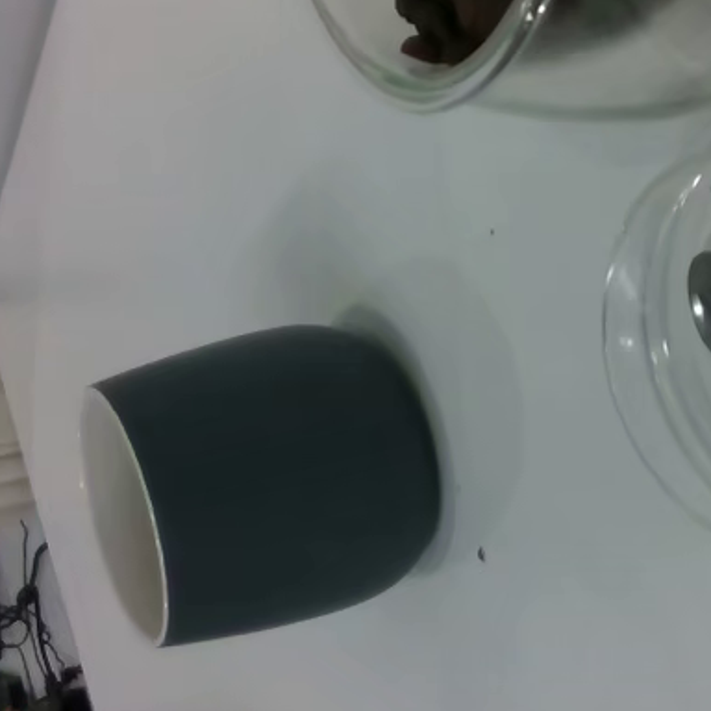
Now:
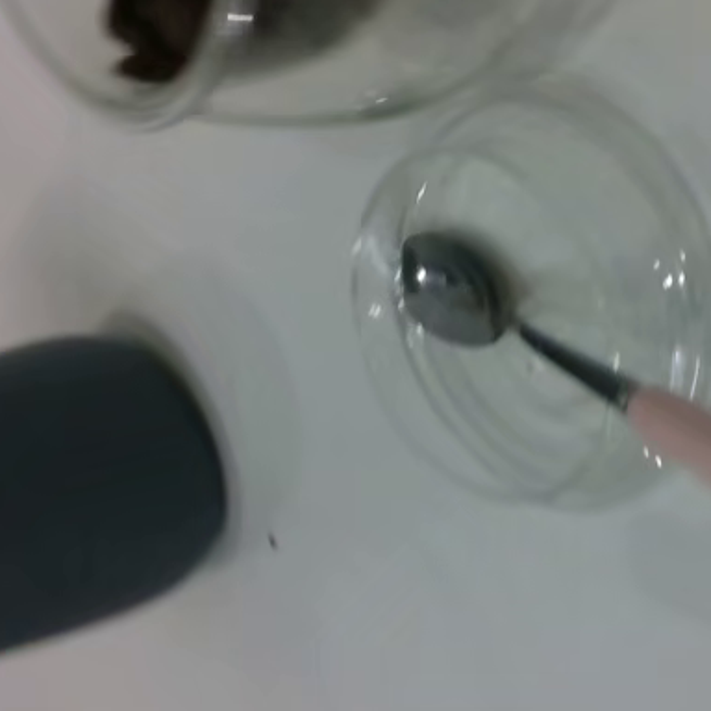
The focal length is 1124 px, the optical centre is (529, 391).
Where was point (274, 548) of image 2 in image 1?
[482, 563]
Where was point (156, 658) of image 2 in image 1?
[352, 656]
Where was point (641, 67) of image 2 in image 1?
out of view
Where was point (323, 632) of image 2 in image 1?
[523, 653]
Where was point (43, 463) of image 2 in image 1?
[273, 450]
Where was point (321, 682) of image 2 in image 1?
[516, 705]
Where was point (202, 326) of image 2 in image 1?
[435, 329]
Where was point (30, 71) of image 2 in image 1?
[296, 68]
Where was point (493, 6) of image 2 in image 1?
out of view
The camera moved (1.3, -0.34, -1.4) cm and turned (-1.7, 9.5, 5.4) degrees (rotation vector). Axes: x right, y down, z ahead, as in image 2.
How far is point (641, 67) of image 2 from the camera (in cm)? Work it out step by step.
In image 1: out of view, so can't triangulate
Depth by eye ≈ 20.2 cm
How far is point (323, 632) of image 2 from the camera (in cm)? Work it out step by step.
In image 1: (523, 653)
Lens distortion: small
With the camera's turn undone = (523, 653) rotated by (1.7, -9.5, -5.4) degrees = (359, 629)
Shift in x = 359 - 323 = 36 px
Pixels from centre = 359 - 529 = -170 px
Depth = (focal length × move right - pixels from centre × move ahead) / shift = (1124 × 1.3 - (-170) × (-1.4)) / 36 = (1461.2 - 238) / 36 = 1223.2 / 36 = 34.0 cm
